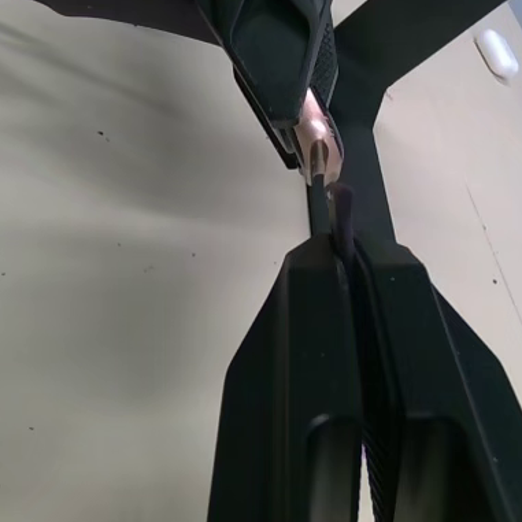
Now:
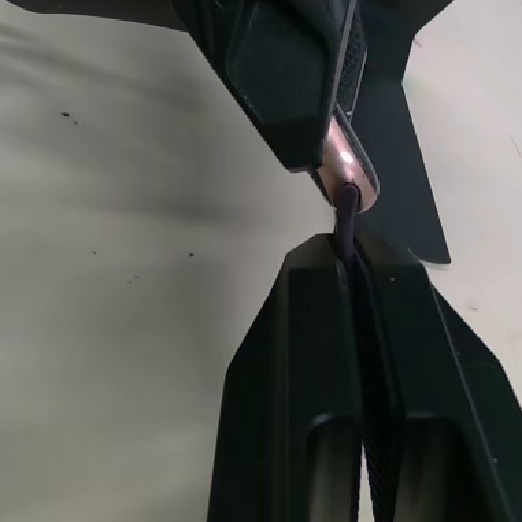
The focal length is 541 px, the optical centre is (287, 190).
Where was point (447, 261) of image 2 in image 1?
hidden
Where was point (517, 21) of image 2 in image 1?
[478, 81]
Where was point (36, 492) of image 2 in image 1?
[55, 420]
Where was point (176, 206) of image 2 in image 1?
[177, 206]
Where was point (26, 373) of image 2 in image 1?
[52, 325]
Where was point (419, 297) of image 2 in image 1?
on the gripper
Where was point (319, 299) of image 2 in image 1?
on the gripper
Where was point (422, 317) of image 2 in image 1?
on the gripper
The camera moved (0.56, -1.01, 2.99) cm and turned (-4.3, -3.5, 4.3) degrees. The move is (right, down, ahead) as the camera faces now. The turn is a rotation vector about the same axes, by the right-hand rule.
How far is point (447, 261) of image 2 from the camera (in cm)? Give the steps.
In image 1: hidden, so can't triangulate
Depth by eye ~ 21.7 cm
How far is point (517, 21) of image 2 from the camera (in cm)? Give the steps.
In image 1: (478, 81)
Lens distortion: small
With the camera's turn undone = (478, 81) rotated by (4.3, 3.5, -4.3) degrees = (509, 19)
Parallax in x = 509 - 517 = -8 px, too small to triangulate
Depth by eye ~ 42.7 cm
